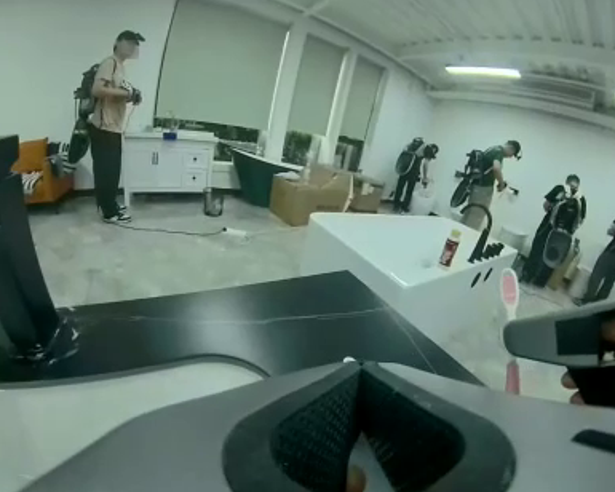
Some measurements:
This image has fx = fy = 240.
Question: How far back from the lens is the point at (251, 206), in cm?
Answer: Approximately 300.6 cm.

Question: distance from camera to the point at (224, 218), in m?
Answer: It's 2.535 m away.

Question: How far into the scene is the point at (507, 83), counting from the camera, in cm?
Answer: Approximately 255.6 cm.

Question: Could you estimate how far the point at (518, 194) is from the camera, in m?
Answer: The camera is 2.943 m from the point at (518, 194).

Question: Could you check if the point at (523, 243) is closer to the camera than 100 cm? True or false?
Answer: False

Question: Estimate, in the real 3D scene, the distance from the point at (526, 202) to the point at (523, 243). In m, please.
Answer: About 0.886 m apart.

